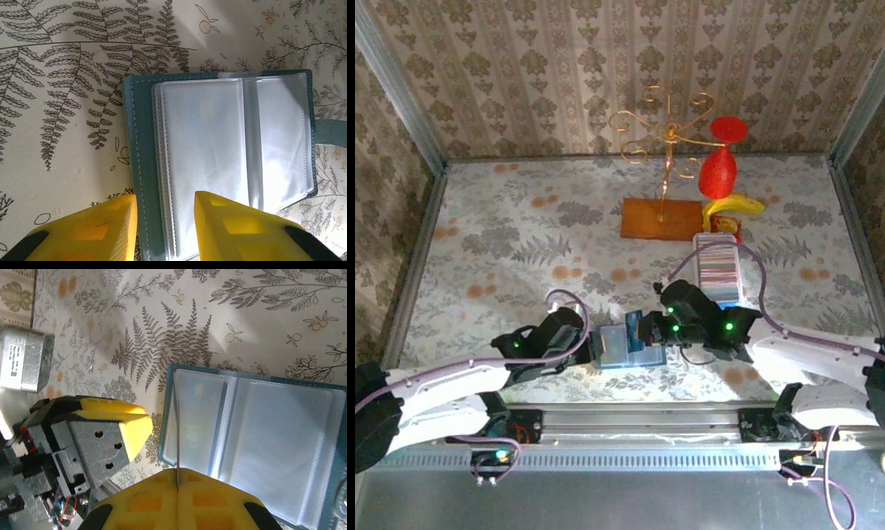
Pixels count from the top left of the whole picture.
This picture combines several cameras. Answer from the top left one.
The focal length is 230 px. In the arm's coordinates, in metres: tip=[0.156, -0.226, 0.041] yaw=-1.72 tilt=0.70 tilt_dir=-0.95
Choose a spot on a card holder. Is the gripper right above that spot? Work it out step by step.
Card holder: pixel (218, 155)
Where the gripper would land: (142, 190)
Offset right in the image ≈ 0.043 m
Offset up in the image ≈ 0.014 m
Image right, in the arm's axes = (cos(yaw), sin(yaw)) = (cos(-1.72), sin(-1.72)) = (-0.149, -0.989)
Image up, in the arm's axes = (-sin(yaw), cos(yaw)) = (0.989, -0.149)
Move = offset right * image right + offset up * image up = 0.043 * (-0.149, -0.989) + 0.014 * (0.989, -0.149) = (0.007, -0.045) m
Goal = tip + move = (0.156, -0.226) + (0.007, -0.045) = (0.163, -0.271) m
Length of the move = sqrt(0.007^2 + (-0.045)^2) = 0.046 m
Lined up (within 0.02 m)? 0.046 >= 0.02, so no
